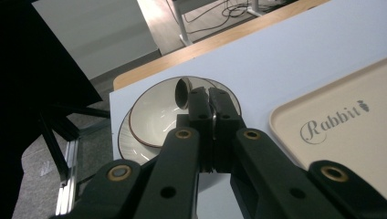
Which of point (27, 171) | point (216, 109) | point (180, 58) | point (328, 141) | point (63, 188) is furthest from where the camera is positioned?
point (27, 171)

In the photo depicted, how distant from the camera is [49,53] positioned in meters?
1.02

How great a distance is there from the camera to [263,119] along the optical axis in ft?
0.93

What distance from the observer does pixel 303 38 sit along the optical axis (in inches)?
15.63

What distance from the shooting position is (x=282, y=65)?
0.36 m

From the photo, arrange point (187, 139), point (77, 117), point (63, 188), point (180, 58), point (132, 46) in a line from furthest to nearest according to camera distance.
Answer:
1. point (132, 46)
2. point (77, 117)
3. point (63, 188)
4. point (180, 58)
5. point (187, 139)

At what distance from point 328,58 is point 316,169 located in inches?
14.04

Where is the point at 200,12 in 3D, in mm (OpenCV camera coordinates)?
(98, -1221, 2481)

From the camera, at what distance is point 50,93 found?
110.3 cm

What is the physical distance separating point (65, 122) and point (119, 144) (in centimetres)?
119.1

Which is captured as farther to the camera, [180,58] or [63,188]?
[63,188]

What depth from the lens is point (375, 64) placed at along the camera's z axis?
29.0 centimetres

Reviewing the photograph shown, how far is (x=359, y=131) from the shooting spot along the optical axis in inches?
9.22

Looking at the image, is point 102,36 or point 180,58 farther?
point 102,36

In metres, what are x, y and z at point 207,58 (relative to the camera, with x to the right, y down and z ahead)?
(0.033, -0.111, 0.429)

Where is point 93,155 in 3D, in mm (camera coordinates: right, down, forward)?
(-586, 276, 1165)

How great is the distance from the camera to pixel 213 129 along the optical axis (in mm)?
90

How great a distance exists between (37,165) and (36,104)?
1.428 ft

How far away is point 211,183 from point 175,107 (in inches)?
4.40

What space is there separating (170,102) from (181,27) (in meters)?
1.74

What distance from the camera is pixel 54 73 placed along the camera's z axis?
1.07 m

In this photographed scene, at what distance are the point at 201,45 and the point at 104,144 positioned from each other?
973 mm

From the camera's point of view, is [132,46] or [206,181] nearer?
[206,181]
